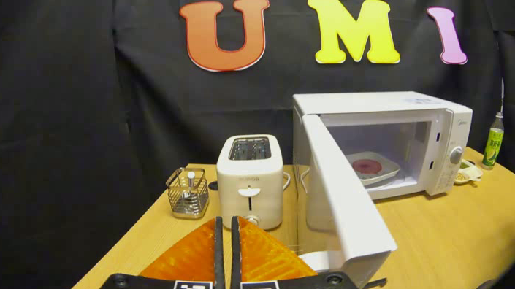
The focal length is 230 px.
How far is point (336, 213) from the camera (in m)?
0.125
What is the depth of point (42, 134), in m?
0.483
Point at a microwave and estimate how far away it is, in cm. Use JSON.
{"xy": [380, 141], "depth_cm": 53.9}
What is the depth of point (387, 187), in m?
0.412
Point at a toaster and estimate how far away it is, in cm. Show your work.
Position in the image: (250, 166)
Endpoints: (217, 183), (282, 181)
Size in pixels = sqrt((282 - 217)^2 + (183 - 181)^2) = 65 px
True size: about 10.6 cm
Depth = focal length * true size / size in pixels = 230 * 10.6 / 65 = 37.5 cm
